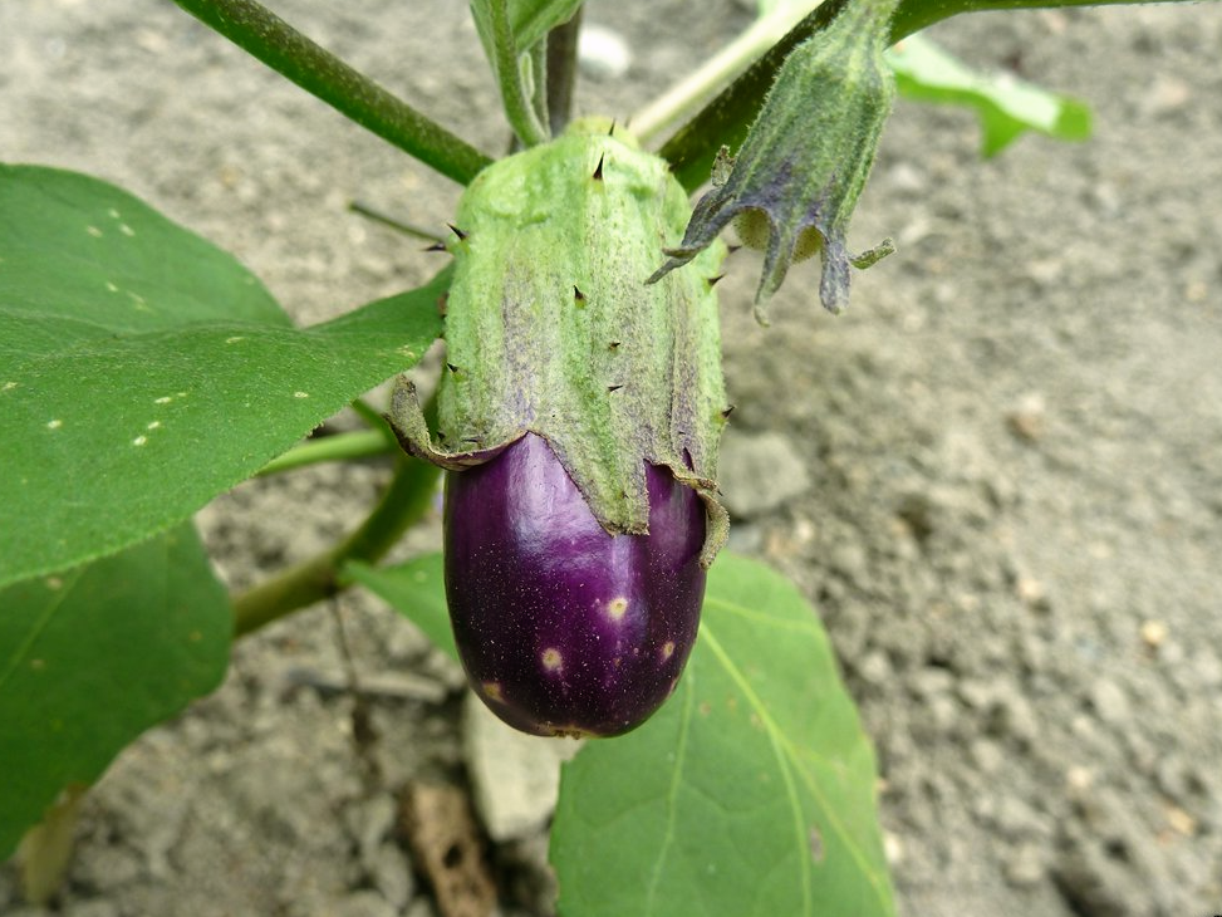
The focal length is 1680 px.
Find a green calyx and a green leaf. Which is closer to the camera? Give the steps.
Green calyx: at (579, 328), depth ≈ 23.8 cm
Green leaf: at (985, 96), depth ≈ 43.2 cm
Depths: 23.8 < 43.2
Closer to the camera: green calyx
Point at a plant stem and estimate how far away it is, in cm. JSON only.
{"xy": [332, 562], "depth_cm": 34.8}
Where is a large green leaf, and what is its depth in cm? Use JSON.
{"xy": [712, 770], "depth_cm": 32.0}
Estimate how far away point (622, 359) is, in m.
0.237
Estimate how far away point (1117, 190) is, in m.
0.545
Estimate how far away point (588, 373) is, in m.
0.237
